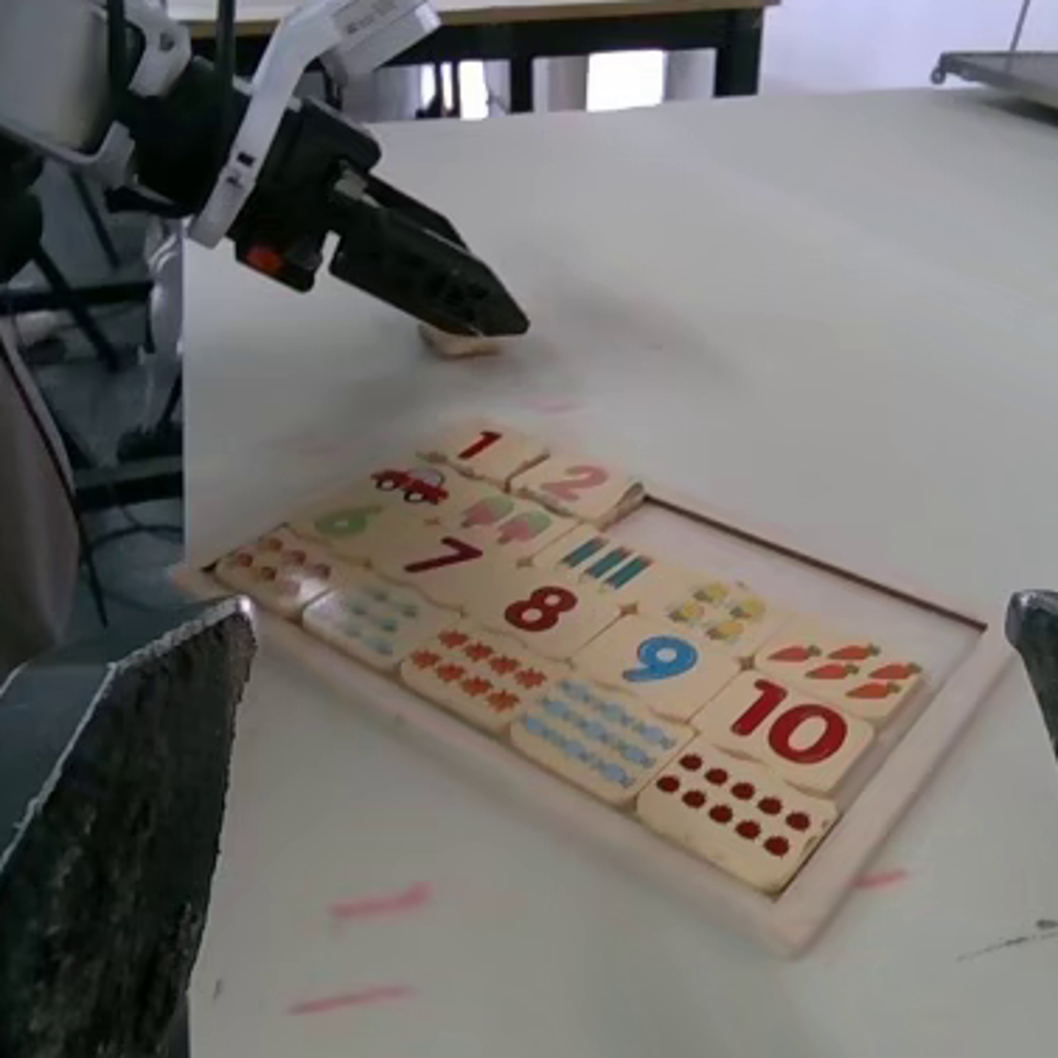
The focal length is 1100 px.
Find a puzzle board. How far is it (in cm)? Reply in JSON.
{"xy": [725, 705], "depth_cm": 25.5}
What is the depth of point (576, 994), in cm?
19.9
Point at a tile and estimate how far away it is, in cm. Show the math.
Pixel: (725, 806)
Edge pixels: (661, 769), (809, 855)
Apparent size = sqrt((809 - 661)^2 + (855 - 769)^2) = 171 px
Actual size ≈ 3.6 cm
Distance = focal length * actual size / apparent size = 1100 * 3.6 / 171 = 23.2 cm
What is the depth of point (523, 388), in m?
0.415
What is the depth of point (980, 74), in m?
0.800
